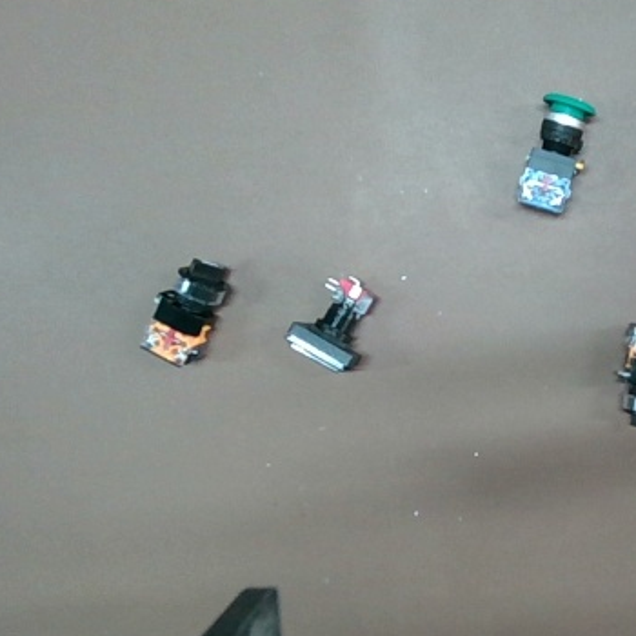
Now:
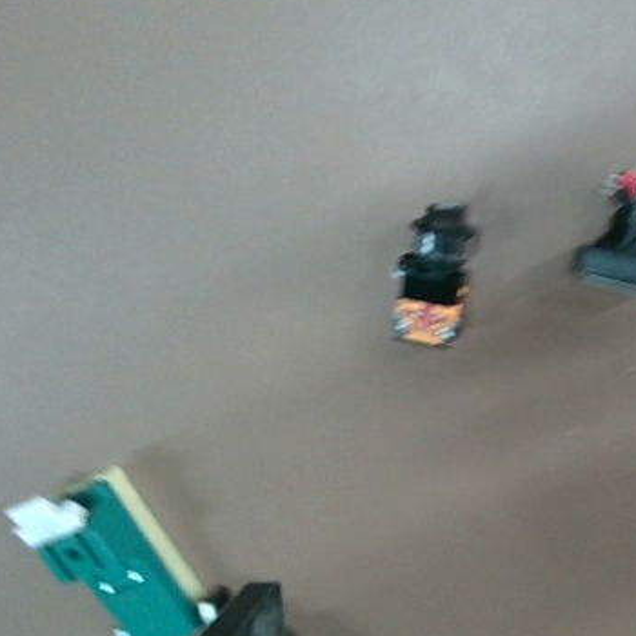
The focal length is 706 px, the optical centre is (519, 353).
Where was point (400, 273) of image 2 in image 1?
[157, 300]
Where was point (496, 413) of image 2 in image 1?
[213, 433]
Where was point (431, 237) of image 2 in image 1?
[187, 282]
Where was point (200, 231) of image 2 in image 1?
[31, 228]
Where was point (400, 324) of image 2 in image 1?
[150, 338]
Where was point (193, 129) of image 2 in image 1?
[50, 156]
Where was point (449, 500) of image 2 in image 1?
[157, 494]
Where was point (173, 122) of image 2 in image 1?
[38, 147]
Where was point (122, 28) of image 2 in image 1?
[24, 74]
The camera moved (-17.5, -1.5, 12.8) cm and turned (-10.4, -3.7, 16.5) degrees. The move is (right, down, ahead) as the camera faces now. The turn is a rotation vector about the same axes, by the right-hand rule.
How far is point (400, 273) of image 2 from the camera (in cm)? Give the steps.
Match in image 1: (157, 300)
Lens distortion: small
Corrected for the turn = (157, 300) rotated by (10.4, 3.7, -16.5) degrees = (189, 272)
Shift in x = 189 - 400 = -211 px
Pixels from centre = 189 - 519 = -330 px
Depth = (focal length · move right - pixels from centre · move ahead) / shift = (706 · (-17.5) - (-330) · 12.8) / (-211) = (-12355 - (-4224)) / (-211) = -8131 / (-211) = 38.5 cm
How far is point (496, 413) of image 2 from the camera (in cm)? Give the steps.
Match in image 1: (213, 433)
Lens distortion: small
Corrected for the turn = (213, 433) rotated by (10.4, 3.7, -16.5) degrees = (285, 380)
Shift in x = 285 - 496 = -211 px
Pixels from centre = 285 - 519 = -234 px
Depth = (focal length · move right - pixels from centre · move ahead) / shift = (706 · (-17.5) - (-234) · 12.8) / (-211) = (-12355 - (-2995.2)) / (-211) = -9359.8 / (-211) = 44.4 cm
